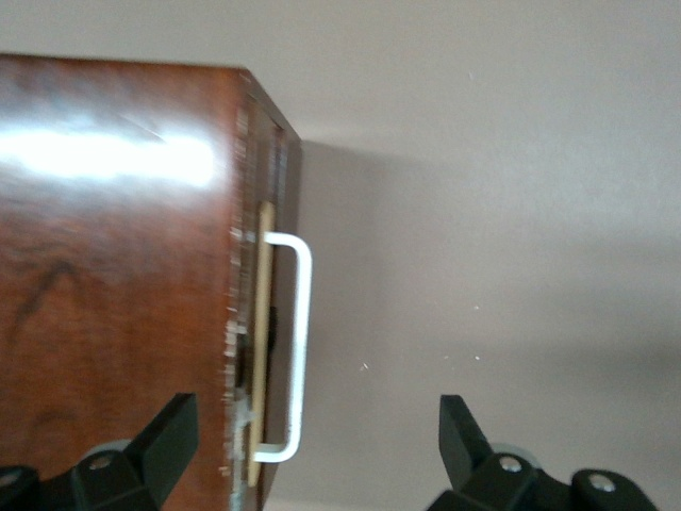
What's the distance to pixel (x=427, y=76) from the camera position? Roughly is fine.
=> Roughly 42 cm from the viewpoint.
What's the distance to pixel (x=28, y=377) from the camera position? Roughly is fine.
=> Roughly 24 cm from the viewpoint.
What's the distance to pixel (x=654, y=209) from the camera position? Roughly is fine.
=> Roughly 42 cm from the viewpoint.
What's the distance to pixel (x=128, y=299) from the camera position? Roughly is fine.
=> Roughly 23 cm from the viewpoint.
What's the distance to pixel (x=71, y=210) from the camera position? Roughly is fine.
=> Roughly 23 cm from the viewpoint.
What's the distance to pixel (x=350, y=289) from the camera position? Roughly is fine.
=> Roughly 44 cm from the viewpoint.
